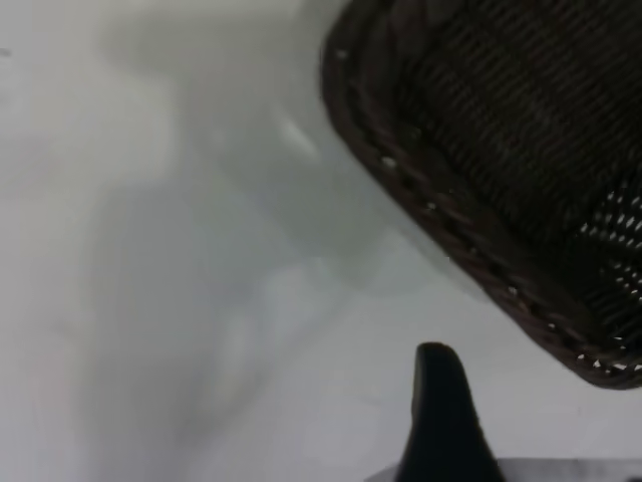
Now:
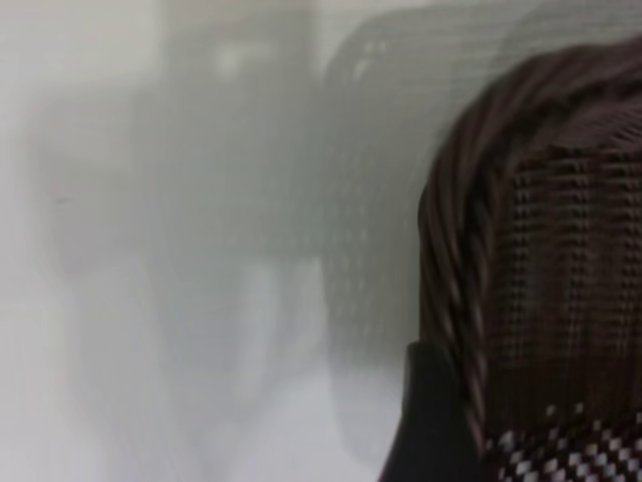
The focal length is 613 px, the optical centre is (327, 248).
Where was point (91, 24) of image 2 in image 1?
out of view
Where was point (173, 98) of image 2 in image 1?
out of view
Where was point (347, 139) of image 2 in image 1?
out of view
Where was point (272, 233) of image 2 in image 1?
out of view
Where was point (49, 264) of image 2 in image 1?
out of view
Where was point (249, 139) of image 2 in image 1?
out of view
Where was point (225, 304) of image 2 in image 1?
out of view
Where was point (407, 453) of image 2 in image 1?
on the gripper
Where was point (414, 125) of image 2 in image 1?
out of view
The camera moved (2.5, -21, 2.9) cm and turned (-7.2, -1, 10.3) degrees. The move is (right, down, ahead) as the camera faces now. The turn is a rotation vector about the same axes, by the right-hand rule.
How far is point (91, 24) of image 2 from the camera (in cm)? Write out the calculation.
Same point in image 1: out of view, so can't triangulate
Depth: about 20.5 cm
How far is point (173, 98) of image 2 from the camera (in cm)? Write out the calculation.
Same point in image 1: out of view, so can't triangulate
Depth: about 21.8 cm
